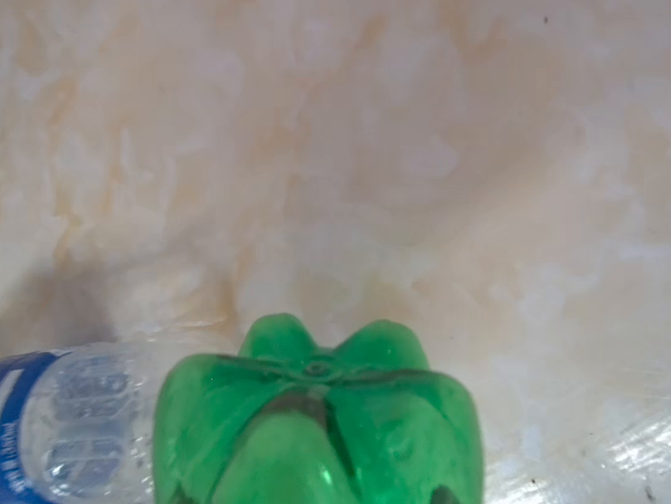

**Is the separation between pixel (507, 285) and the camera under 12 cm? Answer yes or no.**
No.

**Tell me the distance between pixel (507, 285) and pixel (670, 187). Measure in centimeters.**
5.9 cm.

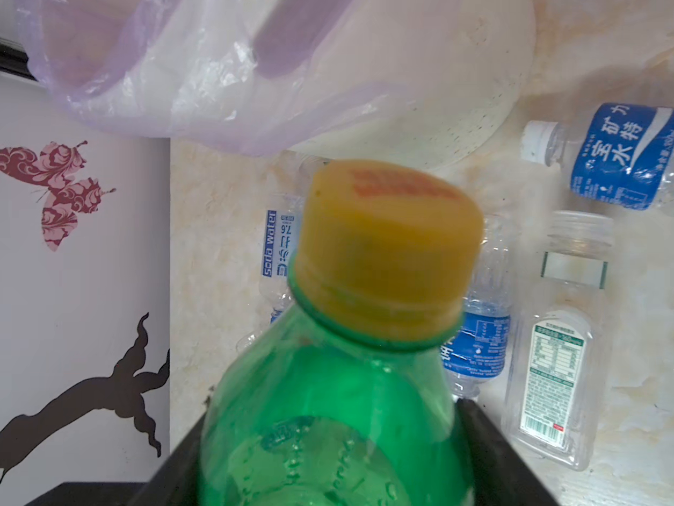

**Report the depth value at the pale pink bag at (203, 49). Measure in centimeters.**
11.6 cm.

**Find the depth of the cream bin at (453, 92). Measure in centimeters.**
22.8 cm.

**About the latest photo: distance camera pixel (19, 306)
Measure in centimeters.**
58.1 cm.

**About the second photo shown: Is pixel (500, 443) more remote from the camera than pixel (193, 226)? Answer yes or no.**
No.

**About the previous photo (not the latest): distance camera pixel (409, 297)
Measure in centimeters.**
16.8 cm.

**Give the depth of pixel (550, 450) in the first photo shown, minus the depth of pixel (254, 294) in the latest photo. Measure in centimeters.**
-38.6 cm.

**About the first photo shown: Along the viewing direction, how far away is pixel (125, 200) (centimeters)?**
19.6 cm.

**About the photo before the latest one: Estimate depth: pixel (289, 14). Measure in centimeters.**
17.1 cm.

